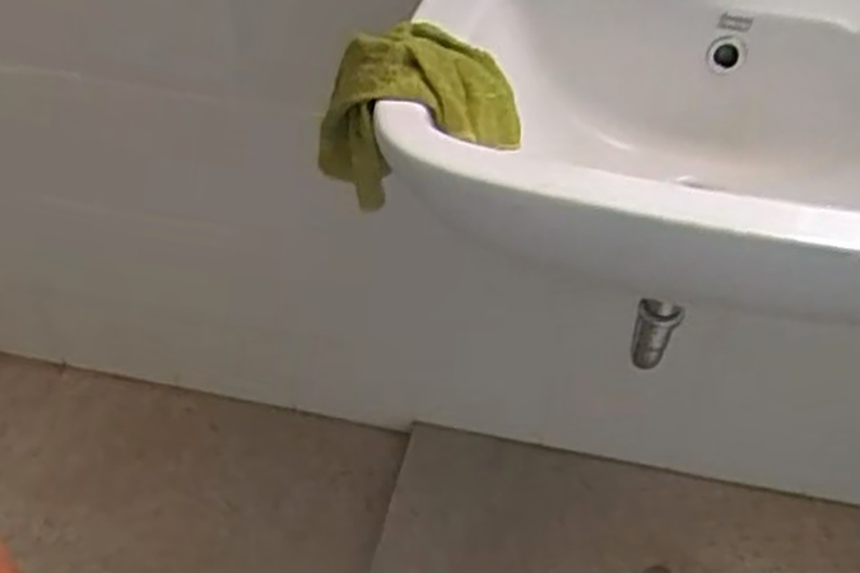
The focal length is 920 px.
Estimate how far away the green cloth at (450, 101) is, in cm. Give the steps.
Edges: (317, 163), (508, 79)
True span ~ 15.3 cm
Span in the image = sqrt((508 - 317)**2 + (163 - 79)**2) = 209 px
Distance = focal length * true span / span in the image = 920 * 15.3 / 209 = 67.3 cm
